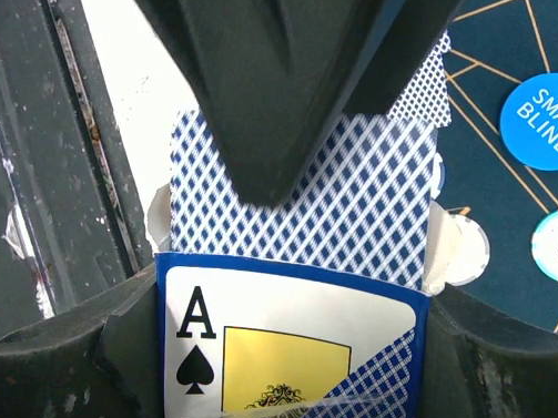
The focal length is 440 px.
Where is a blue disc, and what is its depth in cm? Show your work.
Location: (553, 120)
Edges: (553, 73), (553, 170)
Size in the image = 170 - 73 = 97 px
Physical size ~ 5.0 cm
Distance = focal length * physical size / size in the image = 440 * 5.0 / 97 = 22.7 cm
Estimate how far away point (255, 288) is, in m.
0.10
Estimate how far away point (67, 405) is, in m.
0.07
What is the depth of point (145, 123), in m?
0.28
